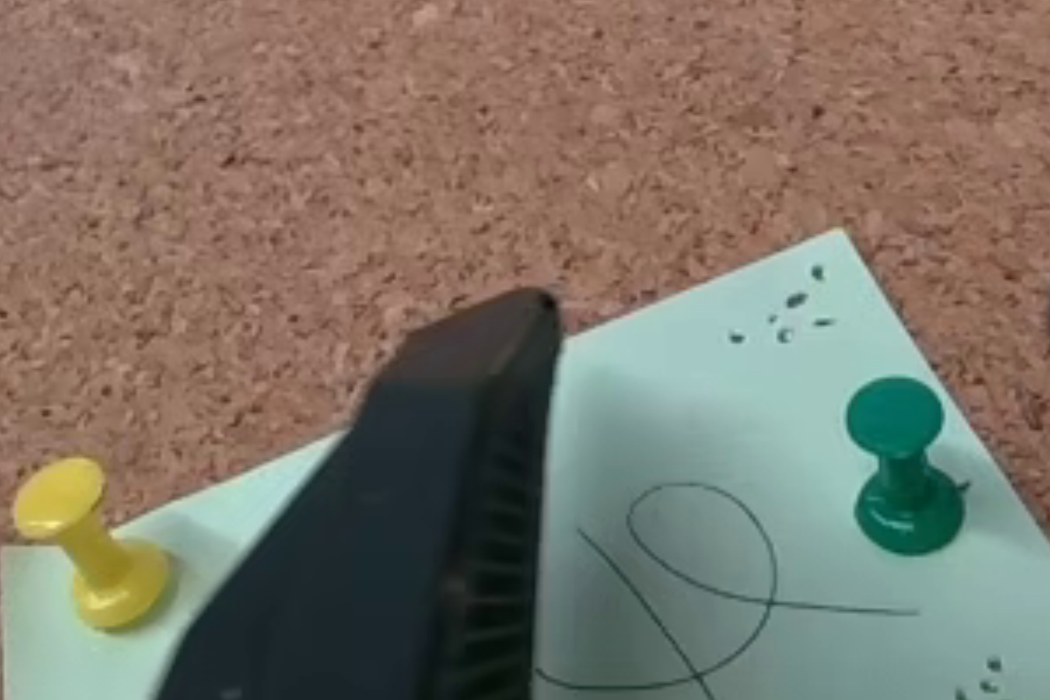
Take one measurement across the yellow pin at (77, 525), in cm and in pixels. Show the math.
True size ≈ 1.4 cm
Edges: (35, 471), (149, 618)
Size in the image = √((149 - 35)² + (618 - 471)²) = 186 px
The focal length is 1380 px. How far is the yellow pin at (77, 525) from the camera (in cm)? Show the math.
Depth = focal length · true size / size in the image = 1380 · 1.4 / 186 = 10.4 cm
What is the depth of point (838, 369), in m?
0.112
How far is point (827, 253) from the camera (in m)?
0.120
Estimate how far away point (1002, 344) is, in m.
0.111
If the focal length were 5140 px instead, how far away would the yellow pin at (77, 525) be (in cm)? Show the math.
Depth = focal length · true size / size in the image = 5140 · 1.4 / 186 = 38.7 cm
